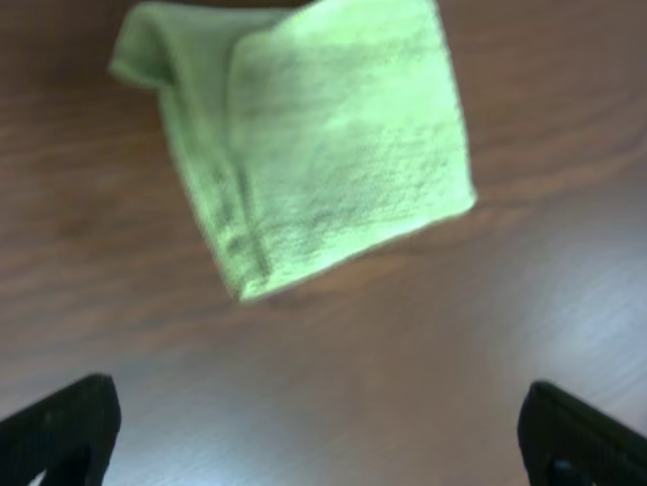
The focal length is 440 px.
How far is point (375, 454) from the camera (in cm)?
25.3
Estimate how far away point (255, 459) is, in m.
0.225
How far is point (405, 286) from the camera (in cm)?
26.3
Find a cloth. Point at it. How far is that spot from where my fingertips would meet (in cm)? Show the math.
Where the fingertips would meet: at (312, 399), depth ≈ 9.5 cm
Cloth: at (314, 126), depth ≈ 19.9 cm
Forward = object depth - fingertip depth = 19.9 - 9.5 = 10.4 cm
Right of the fingertips ≈ 0.0 cm
Down from the fingertips ≈ -8.7 cm
Total distance = √(forward² + right² + down²) = √(10.4² + 0.0² + (-8.7)²) = 13.6 cm
